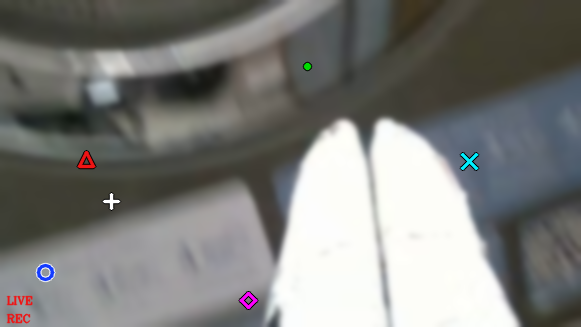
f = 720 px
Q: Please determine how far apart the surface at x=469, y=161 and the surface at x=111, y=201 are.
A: 25.4 centimeters
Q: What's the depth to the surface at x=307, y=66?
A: 46.5 centimeters
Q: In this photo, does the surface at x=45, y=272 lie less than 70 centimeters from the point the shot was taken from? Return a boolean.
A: True
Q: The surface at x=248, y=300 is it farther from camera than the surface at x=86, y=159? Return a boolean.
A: True
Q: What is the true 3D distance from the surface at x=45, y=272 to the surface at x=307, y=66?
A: 22.6 centimeters
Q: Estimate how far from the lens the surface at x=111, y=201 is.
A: 48.2 centimeters
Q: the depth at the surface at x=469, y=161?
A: 53.1 centimeters
